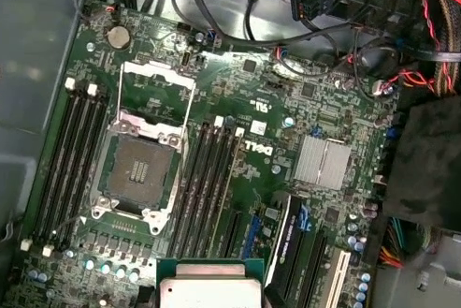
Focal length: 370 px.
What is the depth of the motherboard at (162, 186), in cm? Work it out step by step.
Actual size ~ 31.1 cm
Endpoints: (42, 156), (372, 239)
Apparent size = sqrt((372 - 42)**2 + (239 - 156)**2) = 340 px
Distance from the camera = focal length * actual size / apparent size = 370 * 31.1 / 340 = 33.8 cm
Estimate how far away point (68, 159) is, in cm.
33.7
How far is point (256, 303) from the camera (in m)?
0.15
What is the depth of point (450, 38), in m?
0.26
